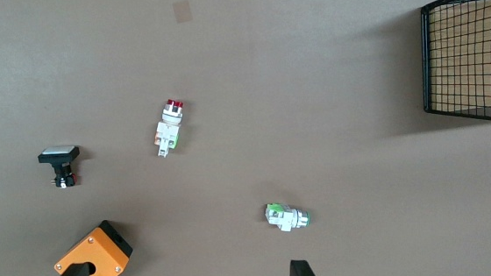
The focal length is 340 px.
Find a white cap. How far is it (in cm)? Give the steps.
Location: (61, 164)
Edge pixels: (58, 146), (58, 187)
Size in pixels = 187 − 146 = 41 px
Real size ≈ 6.2 cm
Depth = focal length × real size ÷ size in pixels = 340 × 6.2 ÷ 41 = 51.4 cm
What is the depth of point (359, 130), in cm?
52.4
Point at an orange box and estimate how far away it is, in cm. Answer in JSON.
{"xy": [95, 254], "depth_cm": 48.5}
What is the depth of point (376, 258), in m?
0.559
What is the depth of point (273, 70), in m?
0.509
